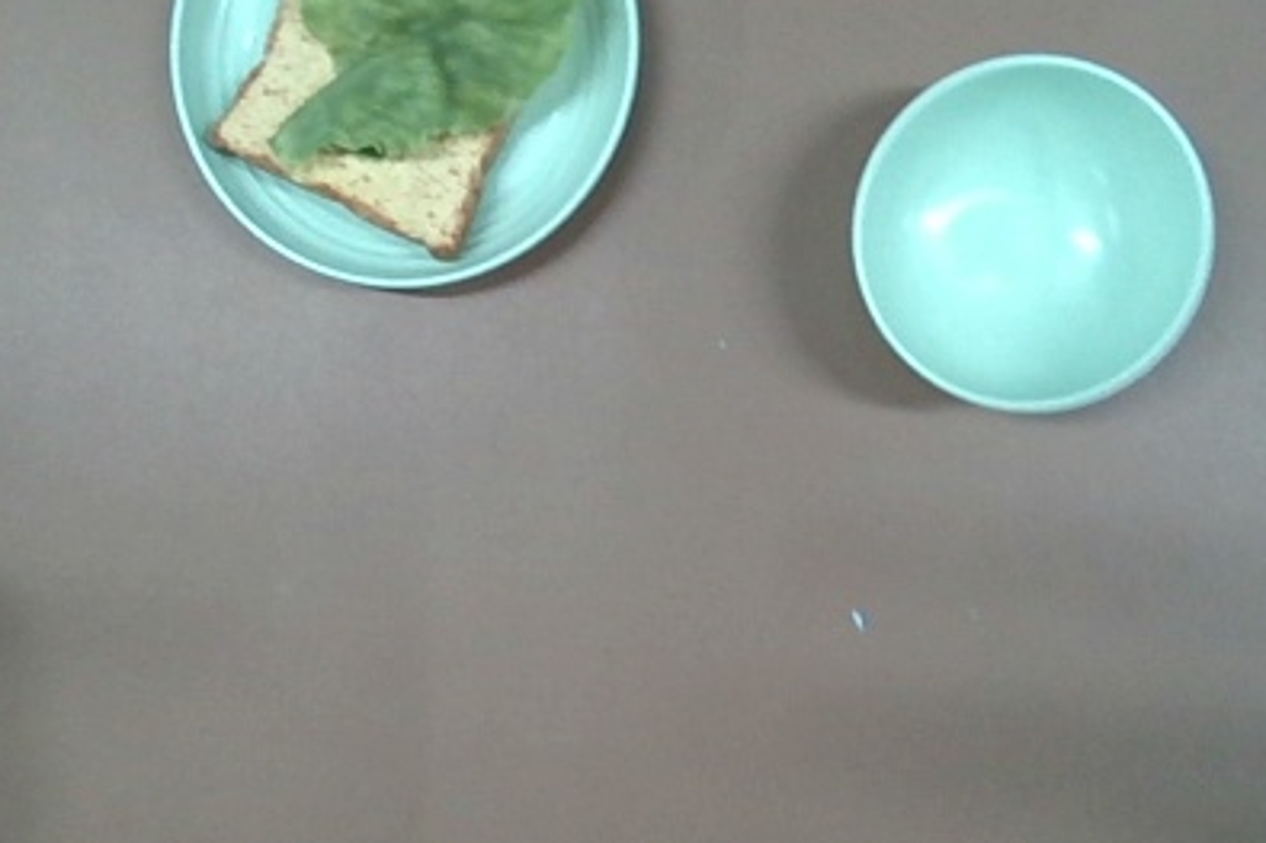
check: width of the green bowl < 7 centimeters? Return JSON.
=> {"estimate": false}
